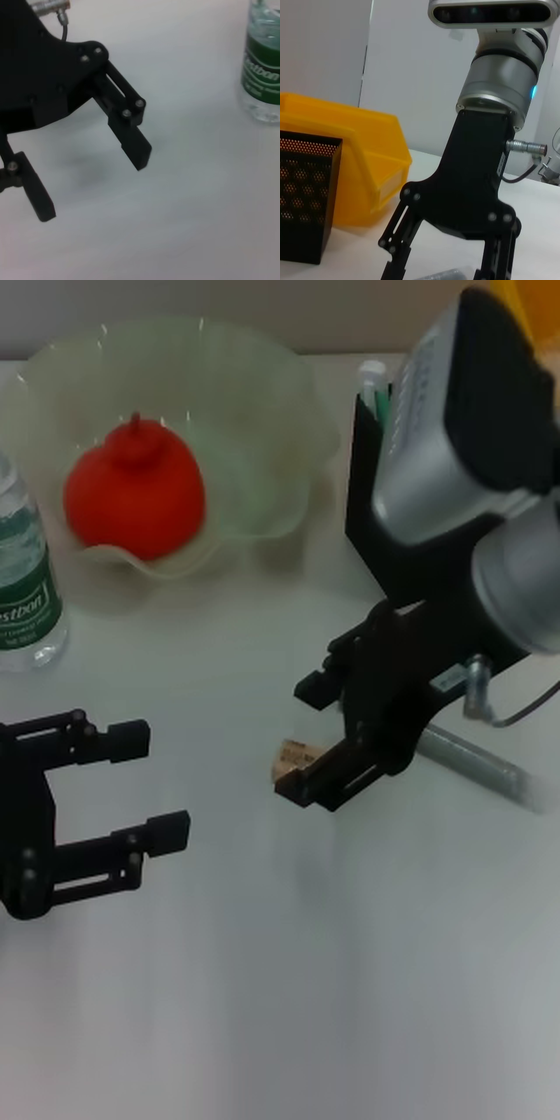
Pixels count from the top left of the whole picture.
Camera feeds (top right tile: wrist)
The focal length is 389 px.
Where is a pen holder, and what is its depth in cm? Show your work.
Location: (293, 198)
Opposite edges: (283, 260), (299, 133)
Size in pixels = sqrt((299 - 283)^2 + (260 - 133)^2) = 128 px
True size: about 12.9 cm
Distance = focal length * true size / size in pixels = 389 * 12.9 / 128 = 39.2 cm
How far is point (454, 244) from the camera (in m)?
0.46
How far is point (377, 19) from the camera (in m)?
0.88
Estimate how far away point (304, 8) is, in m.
0.65
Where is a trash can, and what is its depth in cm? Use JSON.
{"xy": [345, 153], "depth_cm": 43.1}
